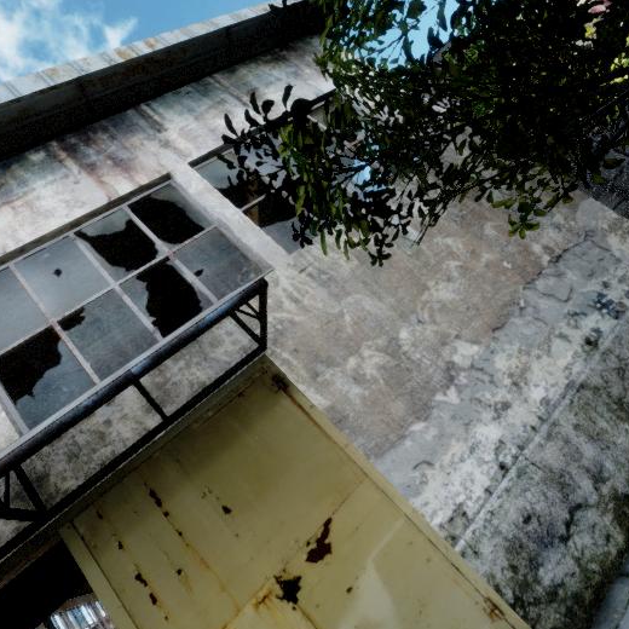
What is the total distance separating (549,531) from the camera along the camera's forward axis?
4.29 meters

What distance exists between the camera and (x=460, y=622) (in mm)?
3737

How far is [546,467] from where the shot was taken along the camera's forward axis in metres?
4.65

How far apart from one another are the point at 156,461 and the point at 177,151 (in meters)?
5.25

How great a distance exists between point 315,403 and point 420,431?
4.31 ft

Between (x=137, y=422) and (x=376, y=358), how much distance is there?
3061mm

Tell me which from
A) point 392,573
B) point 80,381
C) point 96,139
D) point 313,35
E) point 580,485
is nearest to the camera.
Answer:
point 392,573

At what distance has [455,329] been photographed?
5515mm

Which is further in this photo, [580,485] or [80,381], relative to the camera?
[80,381]

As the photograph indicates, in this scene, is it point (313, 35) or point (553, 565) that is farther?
point (313, 35)

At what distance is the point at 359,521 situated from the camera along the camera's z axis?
13.4 feet

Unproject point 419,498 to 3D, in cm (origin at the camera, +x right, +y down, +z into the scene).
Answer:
(116, 207, 430)

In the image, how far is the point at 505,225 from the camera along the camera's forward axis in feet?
21.9

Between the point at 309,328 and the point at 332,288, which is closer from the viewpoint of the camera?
the point at 309,328

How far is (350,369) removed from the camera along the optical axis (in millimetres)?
5024

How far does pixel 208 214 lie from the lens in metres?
6.34

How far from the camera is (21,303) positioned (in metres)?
8.45

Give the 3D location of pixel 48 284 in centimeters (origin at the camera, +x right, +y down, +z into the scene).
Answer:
(-612, -67, 866)

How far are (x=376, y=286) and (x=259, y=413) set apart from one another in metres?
2.54

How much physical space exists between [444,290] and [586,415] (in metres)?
2.37

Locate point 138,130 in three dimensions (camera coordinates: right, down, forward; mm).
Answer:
(-3201, -3331, 6999)

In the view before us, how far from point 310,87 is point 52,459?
8.01m

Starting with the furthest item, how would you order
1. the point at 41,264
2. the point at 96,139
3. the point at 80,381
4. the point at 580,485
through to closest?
the point at 80,381
the point at 41,264
the point at 96,139
the point at 580,485
